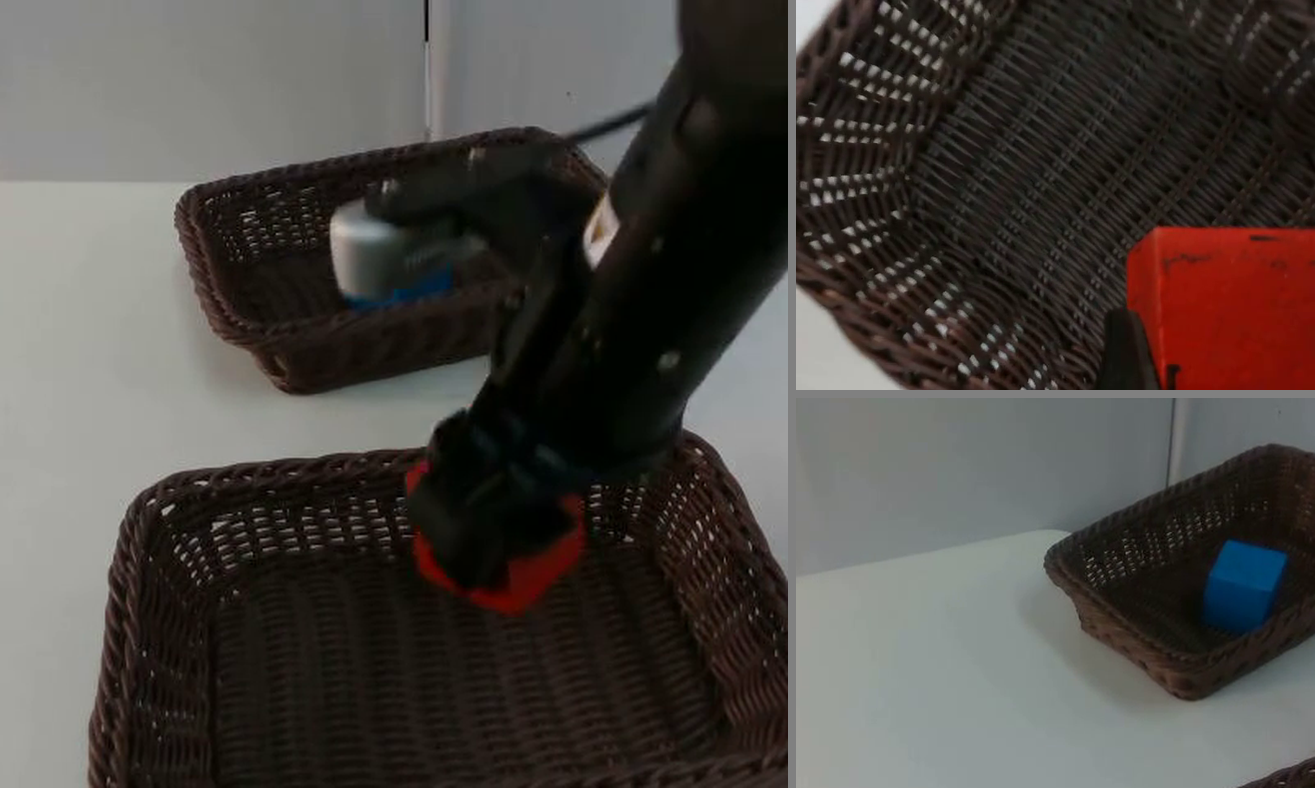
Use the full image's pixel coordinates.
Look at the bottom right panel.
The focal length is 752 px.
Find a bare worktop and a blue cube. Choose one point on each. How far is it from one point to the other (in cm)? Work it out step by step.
Bare worktop: at (860, 736), depth ≈ 59.9 cm
Blue cube: at (1244, 584), depth ≈ 58.4 cm
Gap across the image ≈ 32.2 cm
Depth gap = 59.9 − 58.4 = 1.5 cm
Total distance = √(gap across the image² + depth gap²) = √(32.2² + 1.5²) = 32.2 cm
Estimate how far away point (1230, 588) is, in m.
0.592
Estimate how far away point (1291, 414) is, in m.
0.748
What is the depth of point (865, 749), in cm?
59.1
